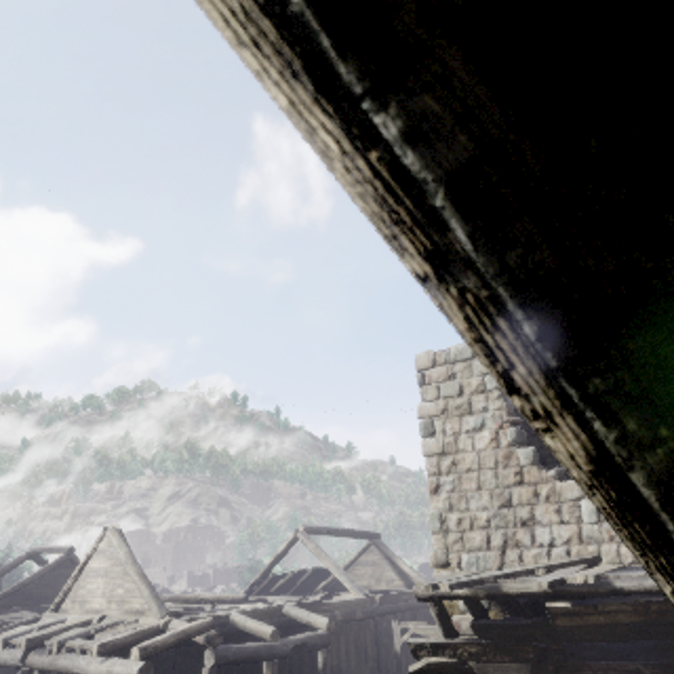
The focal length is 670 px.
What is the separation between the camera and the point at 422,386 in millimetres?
15791

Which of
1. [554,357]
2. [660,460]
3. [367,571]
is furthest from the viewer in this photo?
[367,571]

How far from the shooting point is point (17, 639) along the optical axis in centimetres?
2526

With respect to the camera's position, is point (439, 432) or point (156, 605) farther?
point (156, 605)

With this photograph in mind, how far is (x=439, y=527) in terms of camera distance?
48.4ft

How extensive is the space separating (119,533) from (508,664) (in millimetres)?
18046

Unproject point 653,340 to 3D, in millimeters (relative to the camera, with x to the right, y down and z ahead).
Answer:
(270, 3, 541)

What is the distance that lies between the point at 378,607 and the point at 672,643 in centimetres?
1923

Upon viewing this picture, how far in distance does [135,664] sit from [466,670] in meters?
10.4

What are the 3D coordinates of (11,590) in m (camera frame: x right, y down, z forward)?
(-15.43, 12.30, 35.00)

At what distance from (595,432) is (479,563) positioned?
14.5 m

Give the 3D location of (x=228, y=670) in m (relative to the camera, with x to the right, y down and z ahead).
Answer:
(-3.42, 11.13, 23.23)

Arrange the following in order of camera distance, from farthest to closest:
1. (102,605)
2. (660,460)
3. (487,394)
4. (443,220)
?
(102,605)
(487,394)
(660,460)
(443,220)

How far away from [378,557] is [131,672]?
1775 cm

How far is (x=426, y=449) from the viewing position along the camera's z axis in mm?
15325

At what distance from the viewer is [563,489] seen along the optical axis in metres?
13.3

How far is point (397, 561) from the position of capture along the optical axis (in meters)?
33.8

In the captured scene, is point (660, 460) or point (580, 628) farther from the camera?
point (580, 628)

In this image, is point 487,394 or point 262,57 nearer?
point 262,57

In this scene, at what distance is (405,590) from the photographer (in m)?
30.2

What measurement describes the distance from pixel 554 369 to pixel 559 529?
1395 cm

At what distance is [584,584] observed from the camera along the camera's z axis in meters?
10.9

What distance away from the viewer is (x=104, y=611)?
2576 cm
